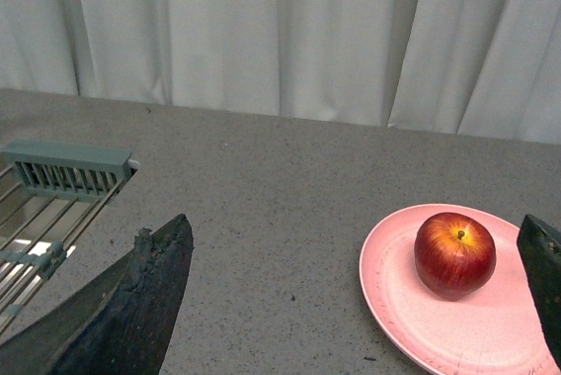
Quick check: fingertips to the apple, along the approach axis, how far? approximately 20cm
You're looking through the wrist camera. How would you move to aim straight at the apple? 12cm right; 20cm down
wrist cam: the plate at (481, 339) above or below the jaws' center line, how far 27cm down
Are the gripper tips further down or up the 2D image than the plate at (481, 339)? up
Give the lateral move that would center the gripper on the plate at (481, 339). 15cm right
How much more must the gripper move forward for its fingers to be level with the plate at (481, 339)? approximately 16cm
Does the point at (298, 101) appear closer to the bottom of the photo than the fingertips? no
